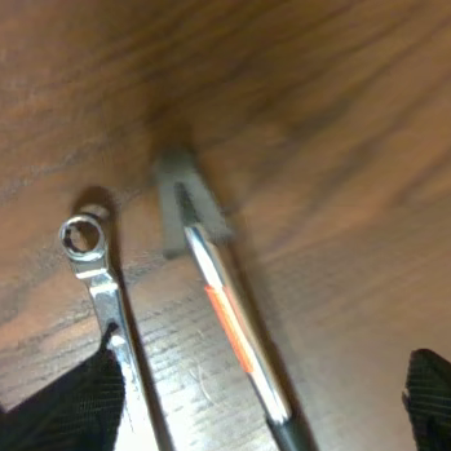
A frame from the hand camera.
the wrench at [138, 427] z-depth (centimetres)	16.5
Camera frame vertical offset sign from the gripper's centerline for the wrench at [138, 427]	down
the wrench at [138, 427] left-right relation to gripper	left
